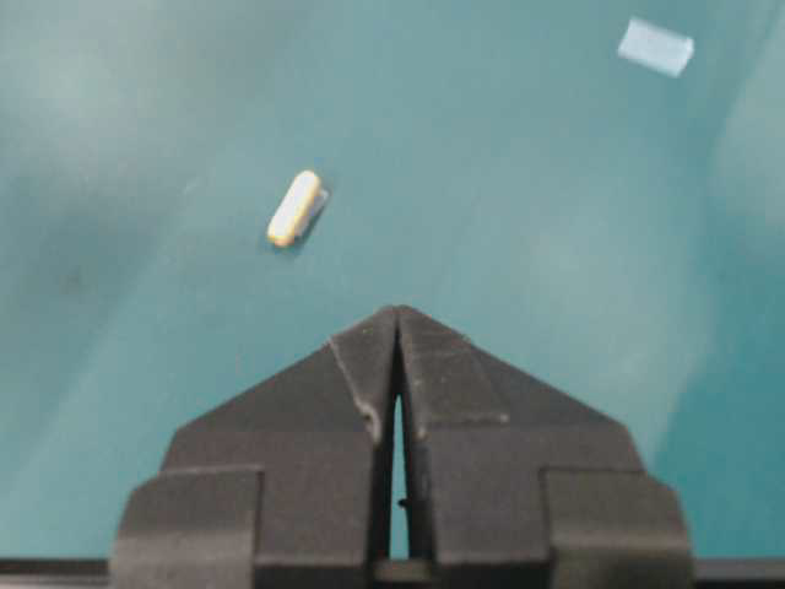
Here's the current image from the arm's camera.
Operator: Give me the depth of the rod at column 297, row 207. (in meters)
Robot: 0.229
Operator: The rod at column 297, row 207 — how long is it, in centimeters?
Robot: 2.4
